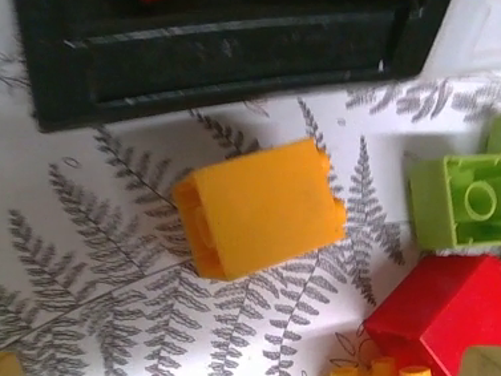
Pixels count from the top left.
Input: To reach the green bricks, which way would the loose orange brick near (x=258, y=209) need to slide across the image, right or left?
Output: right
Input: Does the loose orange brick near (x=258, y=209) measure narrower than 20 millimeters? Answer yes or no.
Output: no
